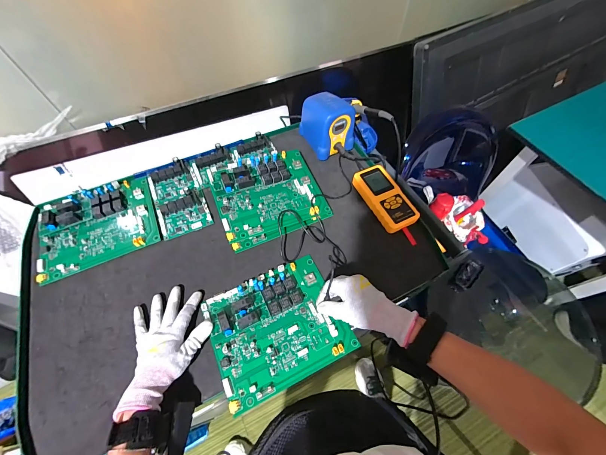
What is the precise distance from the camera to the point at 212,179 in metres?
0.527

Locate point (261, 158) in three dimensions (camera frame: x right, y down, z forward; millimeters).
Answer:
(-87, -142, 555)

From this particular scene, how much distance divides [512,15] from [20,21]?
4.569 feet

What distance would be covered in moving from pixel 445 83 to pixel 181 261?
979mm

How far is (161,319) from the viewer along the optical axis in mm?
420

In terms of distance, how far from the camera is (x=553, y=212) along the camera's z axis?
930 mm

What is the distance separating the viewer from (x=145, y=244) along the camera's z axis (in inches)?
19.56

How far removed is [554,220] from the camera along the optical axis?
93.1cm

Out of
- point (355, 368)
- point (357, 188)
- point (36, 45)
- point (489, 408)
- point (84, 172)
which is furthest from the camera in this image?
point (355, 368)

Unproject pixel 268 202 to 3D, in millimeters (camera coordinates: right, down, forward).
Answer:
(-66, -48, 519)

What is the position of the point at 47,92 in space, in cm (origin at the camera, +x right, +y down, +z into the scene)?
(-65.2, -34.4, 68.2)

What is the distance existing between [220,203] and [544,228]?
3.709 feet

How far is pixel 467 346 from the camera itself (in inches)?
12.54

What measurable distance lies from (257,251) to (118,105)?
694 millimetres

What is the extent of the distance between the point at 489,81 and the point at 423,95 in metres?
0.304

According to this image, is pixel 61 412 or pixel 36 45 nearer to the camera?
pixel 61 412

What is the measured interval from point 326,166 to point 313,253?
21.8 centimetres

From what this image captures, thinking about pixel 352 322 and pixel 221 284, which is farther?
pixel 221 284

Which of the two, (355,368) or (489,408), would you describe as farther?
(355,368)

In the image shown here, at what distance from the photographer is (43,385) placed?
38.8cm

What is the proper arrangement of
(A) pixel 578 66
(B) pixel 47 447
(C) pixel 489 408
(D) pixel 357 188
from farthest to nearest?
1. (A) pixel 578 66
2. (D) pixel 357 188
3. (B) pixel 47 447
4. (C) pixel 489 408

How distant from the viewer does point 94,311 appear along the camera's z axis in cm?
44.0

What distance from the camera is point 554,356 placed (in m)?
1.142
